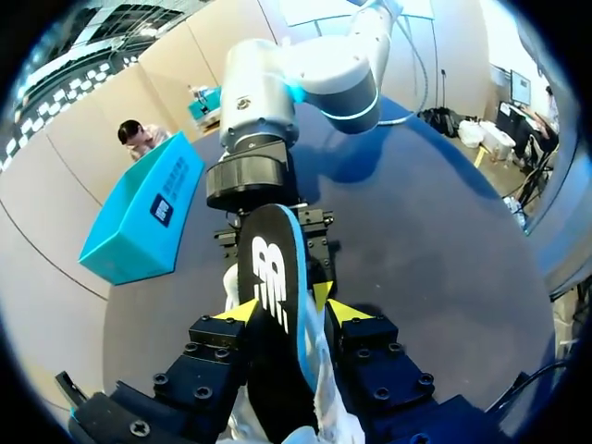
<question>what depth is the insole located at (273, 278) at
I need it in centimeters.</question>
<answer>About 10.6 cm.</answer>
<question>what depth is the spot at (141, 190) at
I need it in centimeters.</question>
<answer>About 28.1 cm.</answer>
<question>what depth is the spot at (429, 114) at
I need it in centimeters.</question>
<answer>About 147.2 cm.</answer>
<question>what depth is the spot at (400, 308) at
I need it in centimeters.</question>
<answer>About 18.8 cm.</answer>
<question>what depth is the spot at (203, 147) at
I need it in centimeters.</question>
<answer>About 65.4 cm.</answer>
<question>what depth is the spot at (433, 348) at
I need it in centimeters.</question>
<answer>About 14.5 cm.</answer>
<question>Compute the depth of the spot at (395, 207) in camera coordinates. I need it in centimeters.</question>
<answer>About 26.8 cm.</answer>
